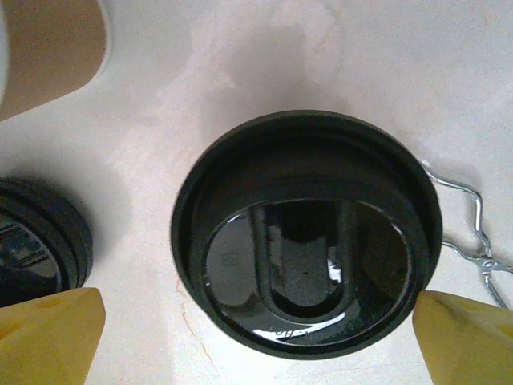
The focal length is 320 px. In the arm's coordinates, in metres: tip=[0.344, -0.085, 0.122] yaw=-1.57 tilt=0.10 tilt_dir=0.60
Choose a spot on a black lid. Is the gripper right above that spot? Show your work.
Black lid: pixel (304, 232)
Where the gripper would land: (259, 301)
Error right in the picture: about 0.012 m
Error up in the picture: about 0.025 m
Picture right, in the arm's axes = (cos(yaw), sin(yaw)) = (cos(-1.57), sin(-1.57)) = (0.001, -1.000)
Picture up, in the arm's axes = (-sin(yaw), cos(yaw)) = (1.000, 0.001)
Move = error right * picture right + error up * picture up = 0.012 * (0.001, -1.000) + 0.025 * (1.000, 0.001) = (0.025, -0.012) m
Target = tip + move = (0.344, -0.085) + (0.025, -0.012) = (0.369, -0.097) m
Distance to move = sqrt(0.025^2 + (-0.012)^2) = 0.028 m
Lined up (within 0.02 m)? 0.028 >= 0.02, so no
